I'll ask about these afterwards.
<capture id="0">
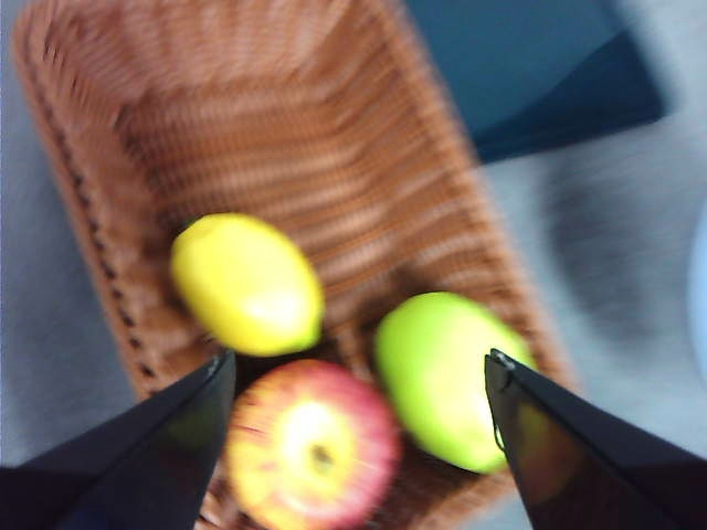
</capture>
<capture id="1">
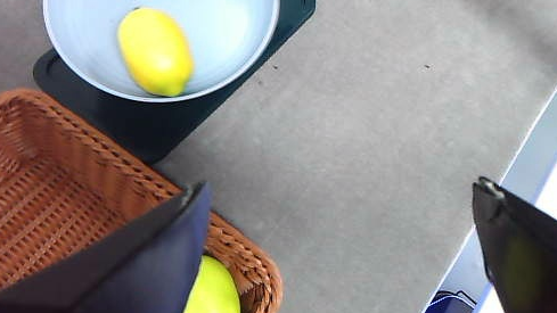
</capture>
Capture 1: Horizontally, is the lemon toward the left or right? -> left
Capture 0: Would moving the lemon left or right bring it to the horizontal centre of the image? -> right
